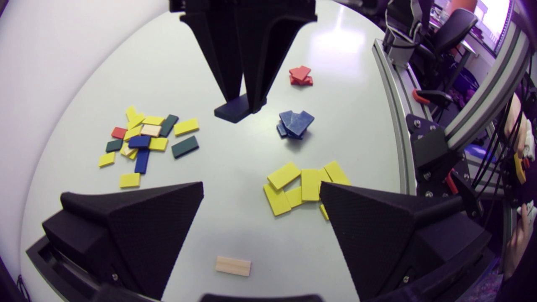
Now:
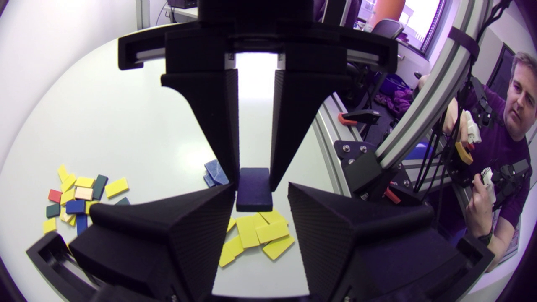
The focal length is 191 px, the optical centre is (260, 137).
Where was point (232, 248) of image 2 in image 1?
[291, 198]
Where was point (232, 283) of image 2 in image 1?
[281, 235]
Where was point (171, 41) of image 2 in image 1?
moved
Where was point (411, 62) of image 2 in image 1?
[484, 62]
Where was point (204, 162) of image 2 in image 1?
[279, 112]
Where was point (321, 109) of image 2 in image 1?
[397, 82]
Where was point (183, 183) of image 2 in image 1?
[255, 129]
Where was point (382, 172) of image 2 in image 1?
[448, 152]
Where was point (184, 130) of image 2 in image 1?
hidden
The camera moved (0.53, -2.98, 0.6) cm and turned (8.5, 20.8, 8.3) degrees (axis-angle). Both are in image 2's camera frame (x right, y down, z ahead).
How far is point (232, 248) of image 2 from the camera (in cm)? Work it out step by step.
In image 1: (291, 198)
Lens distortion: too large to triangulate
Depth ≈ 20.6 cm
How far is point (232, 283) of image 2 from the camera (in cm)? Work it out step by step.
In image 1: (281, 235)
Lens distortion: too large to triangulate
Depth ≈ 17.9 cm
